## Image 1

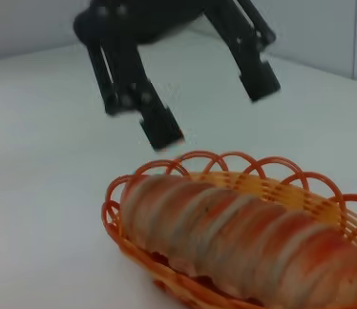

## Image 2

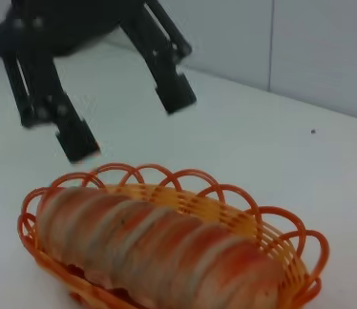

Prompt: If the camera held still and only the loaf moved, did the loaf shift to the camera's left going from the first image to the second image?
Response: yes

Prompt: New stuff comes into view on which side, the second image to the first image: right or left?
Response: left

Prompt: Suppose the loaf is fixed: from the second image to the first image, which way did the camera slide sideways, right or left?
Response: left

